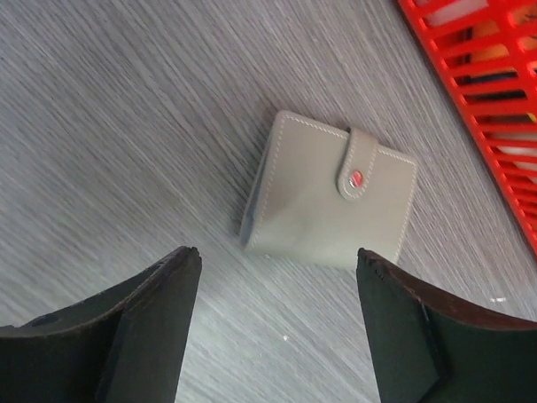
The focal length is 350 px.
- which way from the gripper is the red basket @ (497, 52) in the image, left or right?
- right
- Left or right: which way does the red basket @ (497, 52) travel to reach the card holder @ (331, 195) in this shot?
- left
- On screen, is the card holder @ (331, 195) positioned down or up compared with the red basket @ (497, 52)?
- down
